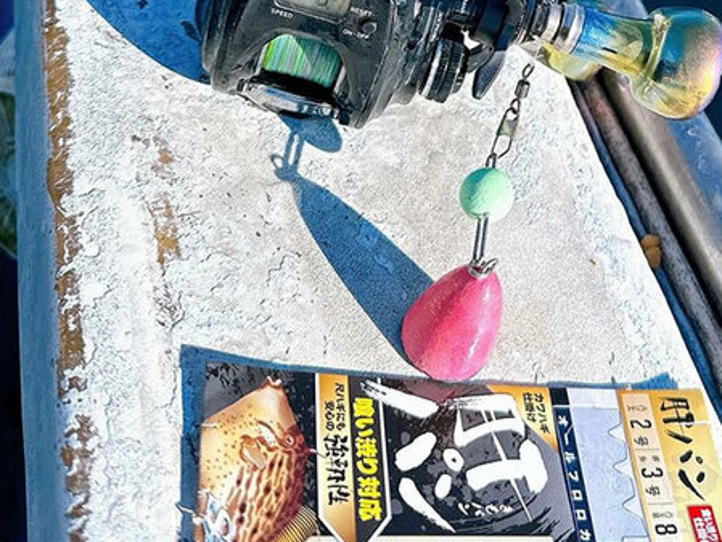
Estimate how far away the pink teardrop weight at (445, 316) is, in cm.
37.4
